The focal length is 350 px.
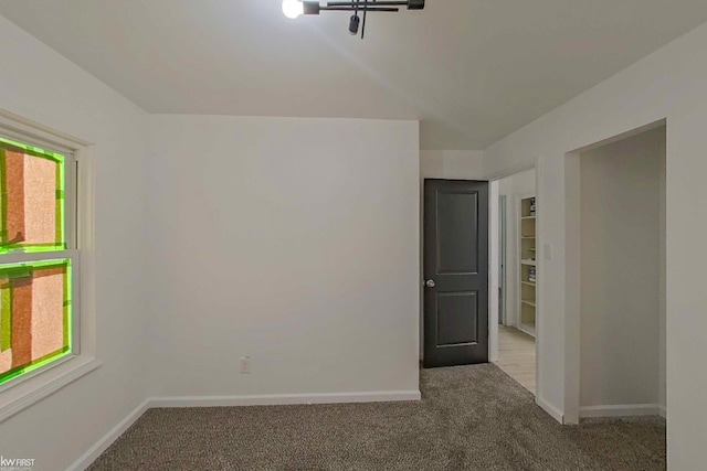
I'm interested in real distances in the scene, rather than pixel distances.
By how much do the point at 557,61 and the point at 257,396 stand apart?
326 cm

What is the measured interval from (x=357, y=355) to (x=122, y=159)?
243 cm

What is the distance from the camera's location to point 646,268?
112 inches

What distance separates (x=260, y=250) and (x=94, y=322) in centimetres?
123

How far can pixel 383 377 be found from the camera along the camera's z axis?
10.1 feet

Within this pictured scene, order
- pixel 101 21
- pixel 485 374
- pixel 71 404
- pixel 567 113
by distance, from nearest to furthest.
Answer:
pixel 101 21 < pixel 71 404 < pixel 567 113 < pixel 485 374

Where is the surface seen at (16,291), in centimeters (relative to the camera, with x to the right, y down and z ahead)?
(-180, 30, 187)

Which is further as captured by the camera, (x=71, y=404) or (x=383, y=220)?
(x=383, y=220)

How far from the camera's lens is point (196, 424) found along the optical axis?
2676 mm

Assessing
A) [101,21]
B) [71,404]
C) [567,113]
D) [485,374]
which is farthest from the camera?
[485,374]

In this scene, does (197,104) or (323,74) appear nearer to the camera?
(323,74)

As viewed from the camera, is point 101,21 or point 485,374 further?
point 485,374

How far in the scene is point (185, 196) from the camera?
9.75 ft

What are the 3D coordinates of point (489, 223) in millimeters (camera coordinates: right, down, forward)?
(1586, -141, 4062)

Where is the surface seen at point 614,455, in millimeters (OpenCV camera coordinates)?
(1725, 1452, 2309)

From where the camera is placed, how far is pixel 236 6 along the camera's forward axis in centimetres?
155

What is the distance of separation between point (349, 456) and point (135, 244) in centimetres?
225

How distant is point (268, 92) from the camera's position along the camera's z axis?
2492mm

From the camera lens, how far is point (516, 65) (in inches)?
81.6

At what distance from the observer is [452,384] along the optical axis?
11.2ft

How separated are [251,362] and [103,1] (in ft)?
8.49

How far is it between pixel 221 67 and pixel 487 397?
3.35 m

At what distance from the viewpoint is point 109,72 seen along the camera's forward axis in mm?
2201
